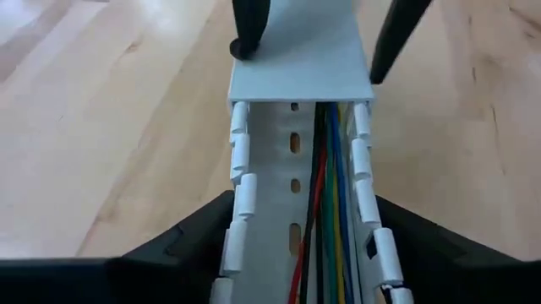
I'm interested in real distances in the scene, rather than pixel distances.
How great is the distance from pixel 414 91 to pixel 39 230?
0.833ft

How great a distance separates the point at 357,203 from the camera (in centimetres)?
8.9

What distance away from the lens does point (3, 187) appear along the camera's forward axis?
16.4 cm

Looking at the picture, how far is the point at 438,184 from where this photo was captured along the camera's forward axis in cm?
16.0

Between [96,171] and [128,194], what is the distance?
3.1 centimetres

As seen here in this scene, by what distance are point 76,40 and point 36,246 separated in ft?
0.643

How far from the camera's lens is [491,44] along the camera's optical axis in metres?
0.227

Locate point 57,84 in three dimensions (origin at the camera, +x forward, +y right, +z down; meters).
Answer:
(0.217, -0.173, -0.056)

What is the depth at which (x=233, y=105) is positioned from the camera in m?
0.107

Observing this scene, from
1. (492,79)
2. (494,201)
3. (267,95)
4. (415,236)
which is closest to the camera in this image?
(415,236)

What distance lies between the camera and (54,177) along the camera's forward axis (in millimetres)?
168

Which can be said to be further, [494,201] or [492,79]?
[492,79]

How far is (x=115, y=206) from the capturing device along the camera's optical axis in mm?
156

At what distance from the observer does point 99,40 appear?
0.814ft

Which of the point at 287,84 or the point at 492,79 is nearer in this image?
the point at 287,84

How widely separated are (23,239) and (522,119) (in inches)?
12.43

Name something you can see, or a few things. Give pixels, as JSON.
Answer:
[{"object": "white slotted channel", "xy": [279, 194]}]

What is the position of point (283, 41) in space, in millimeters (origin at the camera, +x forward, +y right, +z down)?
(121, 5, -50)
